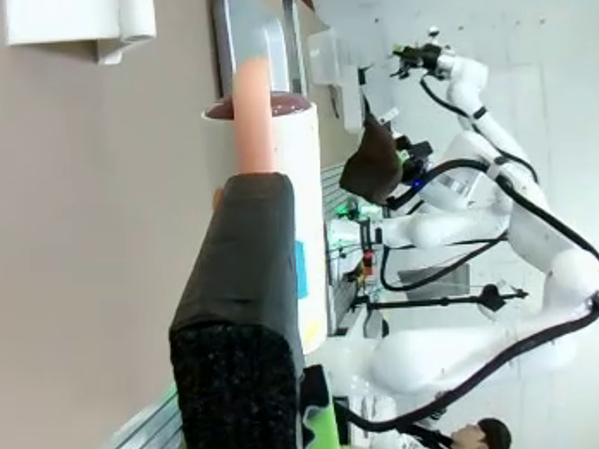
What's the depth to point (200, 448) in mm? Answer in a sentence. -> It's roughly 95 mm from the lens.
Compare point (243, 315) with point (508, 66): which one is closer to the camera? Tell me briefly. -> point (243, 315)
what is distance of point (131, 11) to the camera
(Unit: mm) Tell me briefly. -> 435 mm, roughly.
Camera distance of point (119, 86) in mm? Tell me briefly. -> Roughly 569 mm from the viewpoint.
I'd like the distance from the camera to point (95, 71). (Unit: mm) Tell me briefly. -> Estimated at 529 mm.
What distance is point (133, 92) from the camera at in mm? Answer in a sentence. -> Its depth is about 599 mm.
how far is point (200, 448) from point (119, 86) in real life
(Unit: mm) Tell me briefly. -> 527 mm or so.
